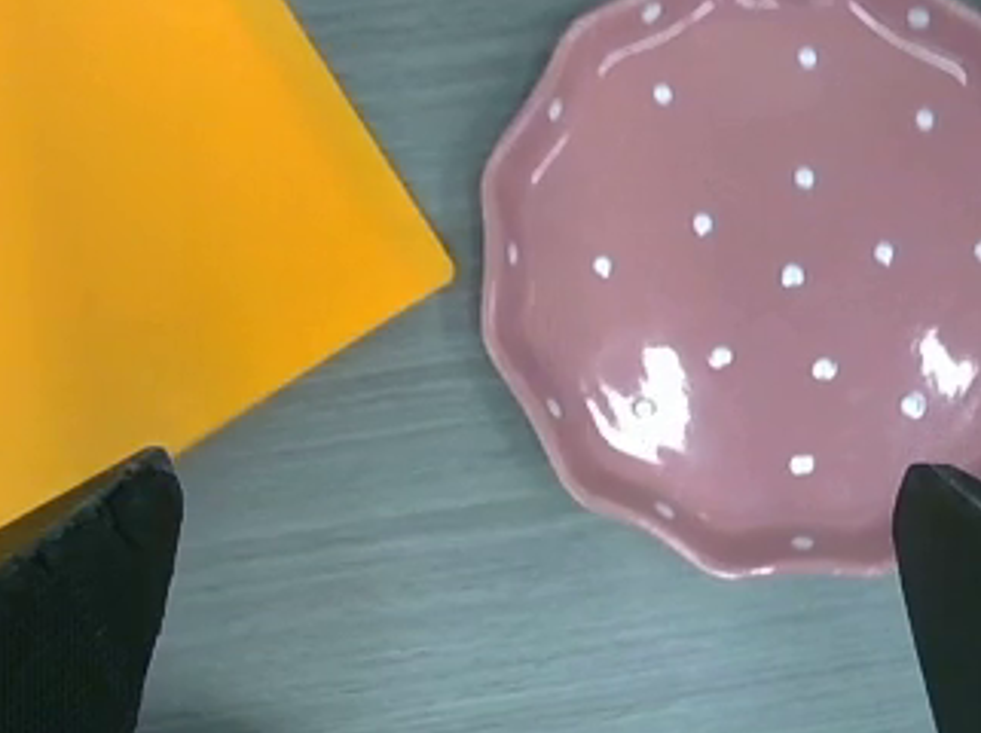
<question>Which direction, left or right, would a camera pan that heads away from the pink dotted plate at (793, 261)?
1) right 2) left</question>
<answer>2</answer>
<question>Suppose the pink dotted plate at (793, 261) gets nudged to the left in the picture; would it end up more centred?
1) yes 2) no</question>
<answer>1</answer>
